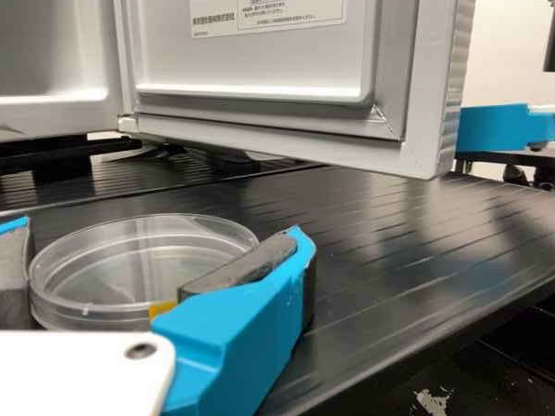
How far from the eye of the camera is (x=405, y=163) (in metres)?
0.23

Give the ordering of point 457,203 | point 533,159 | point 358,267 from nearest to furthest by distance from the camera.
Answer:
1. point 358,267
2. point 457,203
3. point 533,159

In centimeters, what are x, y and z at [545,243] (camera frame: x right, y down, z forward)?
(15.3, 2.0, 24.2)

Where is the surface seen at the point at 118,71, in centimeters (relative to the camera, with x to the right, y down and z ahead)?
(-16.3, -14.0, 42.9)

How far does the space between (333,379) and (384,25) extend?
0.17 meters

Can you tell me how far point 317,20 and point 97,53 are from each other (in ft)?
0.89

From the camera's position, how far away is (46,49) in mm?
462

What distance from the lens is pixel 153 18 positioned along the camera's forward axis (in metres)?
0.37

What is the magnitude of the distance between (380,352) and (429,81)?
0.443ft

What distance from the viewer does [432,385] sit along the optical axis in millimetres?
338

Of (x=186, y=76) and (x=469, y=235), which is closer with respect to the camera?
(x=469, y=235)

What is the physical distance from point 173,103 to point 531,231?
0.29m

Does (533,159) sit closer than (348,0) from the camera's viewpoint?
No

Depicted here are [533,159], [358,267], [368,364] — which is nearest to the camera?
[368,364]

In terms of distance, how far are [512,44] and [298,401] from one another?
111.0 cm

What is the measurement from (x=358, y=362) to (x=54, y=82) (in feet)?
1.54

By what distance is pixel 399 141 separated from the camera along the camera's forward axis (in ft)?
0.75

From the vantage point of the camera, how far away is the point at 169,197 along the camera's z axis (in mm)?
335

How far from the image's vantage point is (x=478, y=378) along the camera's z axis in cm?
34.7

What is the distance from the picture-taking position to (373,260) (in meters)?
0.22

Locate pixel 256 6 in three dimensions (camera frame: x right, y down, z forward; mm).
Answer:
(-14, -136, 280)

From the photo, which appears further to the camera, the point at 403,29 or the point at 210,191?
the point at 210,191

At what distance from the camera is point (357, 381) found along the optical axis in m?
0.13
